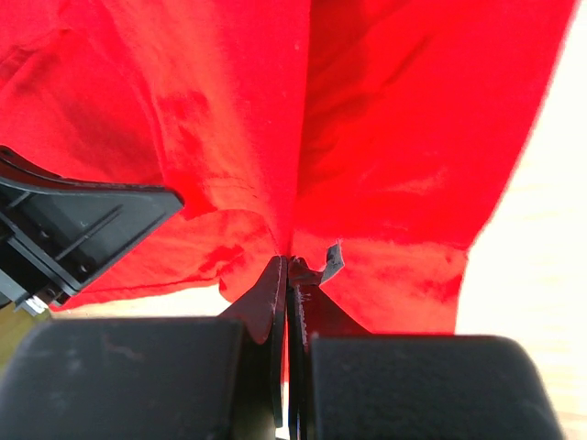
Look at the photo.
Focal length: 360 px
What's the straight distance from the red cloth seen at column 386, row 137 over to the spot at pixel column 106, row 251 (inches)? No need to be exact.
7 in
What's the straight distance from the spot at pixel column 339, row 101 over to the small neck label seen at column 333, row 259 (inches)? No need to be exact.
3 in
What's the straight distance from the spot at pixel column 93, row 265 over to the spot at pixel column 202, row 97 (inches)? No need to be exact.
5 in
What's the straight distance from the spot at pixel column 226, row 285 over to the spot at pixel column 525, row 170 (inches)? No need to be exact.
9 in
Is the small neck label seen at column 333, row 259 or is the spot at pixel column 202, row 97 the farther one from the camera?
the spot at pixel column 202, row 97
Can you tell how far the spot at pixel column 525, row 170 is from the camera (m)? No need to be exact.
0.17 m
